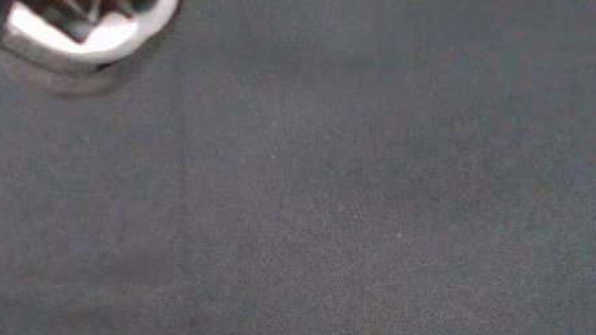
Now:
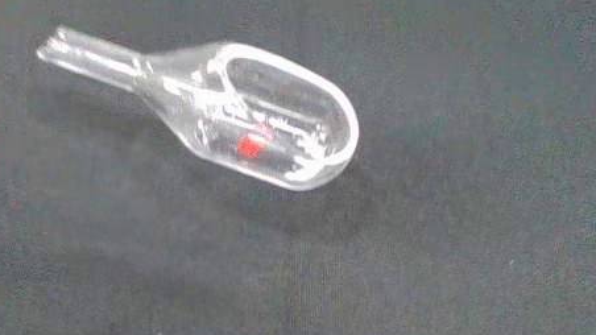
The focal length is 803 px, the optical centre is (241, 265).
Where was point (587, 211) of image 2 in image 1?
[469, 176]
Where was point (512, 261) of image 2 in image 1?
[402, 236]
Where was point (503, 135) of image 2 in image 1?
[381, 116]
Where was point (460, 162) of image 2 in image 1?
[343, 150]
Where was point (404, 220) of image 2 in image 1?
[295, 215]
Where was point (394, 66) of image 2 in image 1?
[271, 67]
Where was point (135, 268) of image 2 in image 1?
[40, 307]
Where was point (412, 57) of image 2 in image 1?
[287, 56]
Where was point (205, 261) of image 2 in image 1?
[107, 289]
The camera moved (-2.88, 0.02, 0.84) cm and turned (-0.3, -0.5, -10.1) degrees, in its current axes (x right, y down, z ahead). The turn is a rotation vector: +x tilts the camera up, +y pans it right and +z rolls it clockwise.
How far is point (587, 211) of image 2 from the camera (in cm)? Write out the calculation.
In image 1: (469, 176)
Lens distortion: small
With the camera's turn undone = (469, 176) rotated by (0.3, 0.5, 10.1) degrees = (489, 214)
Parallax in x = 489 - 587 = -98 px
Pixels from centre = 489 - 241 = 248 px
Depth = (focal length · move right - pixels from centre · move ahead) / parallax = (803 · (-2.88) - 248 · 0.84) / (-98) = (-2312.64 - 208.32) / (-98) = -2520.96 / (-98) = 25.7 cm
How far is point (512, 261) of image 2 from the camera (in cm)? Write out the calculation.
In image 1: (402, 236)
Lens distortion: small
With the camera's turn undone = (402, 236) rotated by (0.3, 0.5, 10.1) degrees = (412, 261)
Parallax in x = 412 - 512 = -100 px
Pixels from centre = 412 - 241 = 171 px
Depth = (focal length · move right - pixels from centre · move ahead) / parallax = (803 · (-2.88) - 171 · 0.84) / (-100) = (-2312.64 - 143.64) / (-100) = -2456.28 / (-100) = 24.6 cm
